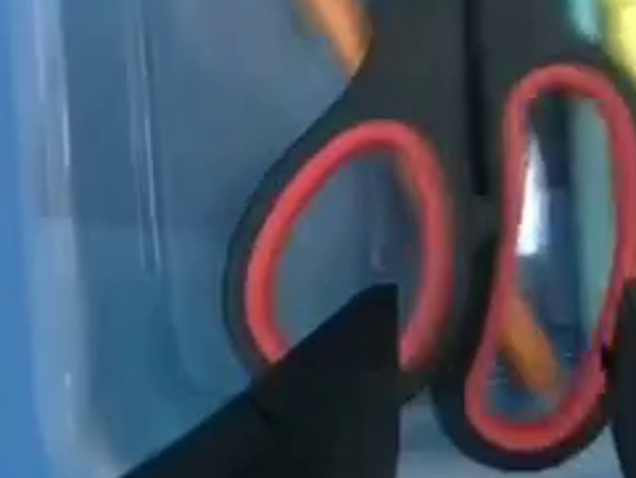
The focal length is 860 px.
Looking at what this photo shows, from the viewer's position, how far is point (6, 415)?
0.477 feet

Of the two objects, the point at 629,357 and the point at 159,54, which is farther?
the point at 159,54

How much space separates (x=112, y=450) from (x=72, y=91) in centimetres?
6.3

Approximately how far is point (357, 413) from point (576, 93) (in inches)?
3.06

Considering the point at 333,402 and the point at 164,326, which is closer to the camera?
the point at 333,402

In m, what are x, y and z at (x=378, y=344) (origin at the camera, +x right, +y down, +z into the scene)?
(0.006, 0.011, 0.087)

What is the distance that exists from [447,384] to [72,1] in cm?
9.3

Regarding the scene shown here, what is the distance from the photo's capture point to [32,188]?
0.15 meters

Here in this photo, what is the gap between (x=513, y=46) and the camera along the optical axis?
129mm

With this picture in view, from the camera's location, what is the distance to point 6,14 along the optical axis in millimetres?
147

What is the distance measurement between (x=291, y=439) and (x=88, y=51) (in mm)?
106

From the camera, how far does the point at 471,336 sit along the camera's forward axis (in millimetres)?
122

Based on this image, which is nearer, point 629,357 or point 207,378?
point 629,357

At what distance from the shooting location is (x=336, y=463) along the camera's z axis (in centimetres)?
6.7

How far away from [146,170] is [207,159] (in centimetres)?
1.1

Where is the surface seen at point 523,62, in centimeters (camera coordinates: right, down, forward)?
(3.2, -2.7, 12.9)

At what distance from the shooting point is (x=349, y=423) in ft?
0.23

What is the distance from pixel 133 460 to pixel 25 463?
1.8 cm

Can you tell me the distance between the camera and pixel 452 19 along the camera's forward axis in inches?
5.13

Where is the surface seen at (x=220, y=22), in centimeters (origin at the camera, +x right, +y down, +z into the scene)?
(-1.7, -3.9, 15.4)

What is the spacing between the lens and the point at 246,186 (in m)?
0.15
